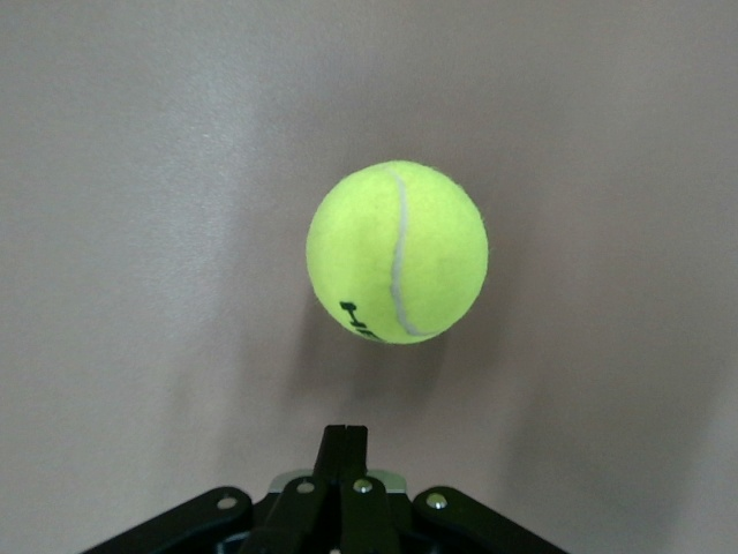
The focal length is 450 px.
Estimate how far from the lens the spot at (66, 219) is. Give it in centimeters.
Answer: 15.9 cm
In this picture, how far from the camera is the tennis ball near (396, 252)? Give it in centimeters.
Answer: 12.2 cm
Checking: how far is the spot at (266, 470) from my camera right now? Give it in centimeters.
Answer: 18.7 cm
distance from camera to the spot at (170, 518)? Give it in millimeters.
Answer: 103 mm
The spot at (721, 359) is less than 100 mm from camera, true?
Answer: no
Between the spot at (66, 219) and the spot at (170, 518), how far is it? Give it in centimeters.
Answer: 11.4 cm
